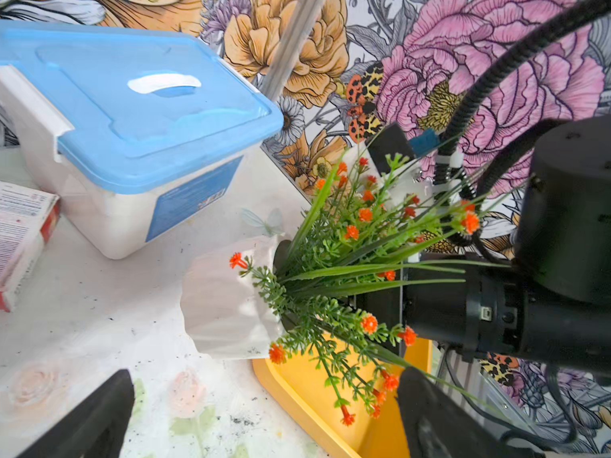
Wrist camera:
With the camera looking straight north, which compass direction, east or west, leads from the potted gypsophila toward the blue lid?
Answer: West.
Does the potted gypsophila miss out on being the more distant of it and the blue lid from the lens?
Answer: Yes.
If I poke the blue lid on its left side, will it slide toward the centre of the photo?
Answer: Yes.
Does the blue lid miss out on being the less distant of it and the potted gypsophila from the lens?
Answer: Yes.
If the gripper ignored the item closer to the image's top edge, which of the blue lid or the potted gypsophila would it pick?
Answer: The potted gypsophila.
